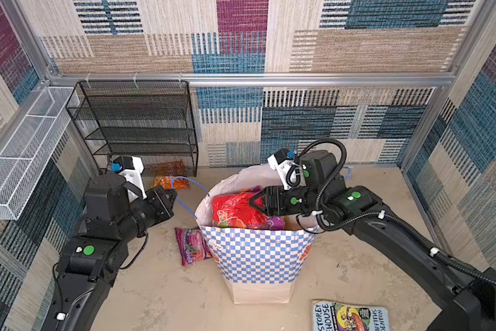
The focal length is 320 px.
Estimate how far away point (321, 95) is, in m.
1.06
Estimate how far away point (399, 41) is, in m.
0.92
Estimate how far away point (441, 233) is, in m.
1.08
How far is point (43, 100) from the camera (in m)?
0.91
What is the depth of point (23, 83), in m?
0.86
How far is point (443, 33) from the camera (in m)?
0.90
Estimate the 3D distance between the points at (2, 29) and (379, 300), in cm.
121.5
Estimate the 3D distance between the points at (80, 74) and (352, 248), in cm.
98.2
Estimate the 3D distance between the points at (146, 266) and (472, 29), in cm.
114.0
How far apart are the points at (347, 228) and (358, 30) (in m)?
0.62
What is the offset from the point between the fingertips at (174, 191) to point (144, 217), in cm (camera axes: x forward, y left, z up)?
-12.0, 3.0, -5.0
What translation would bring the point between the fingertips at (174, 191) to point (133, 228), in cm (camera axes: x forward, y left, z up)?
-14.5, 4.2, -6.8
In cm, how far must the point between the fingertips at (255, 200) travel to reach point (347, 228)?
26.0
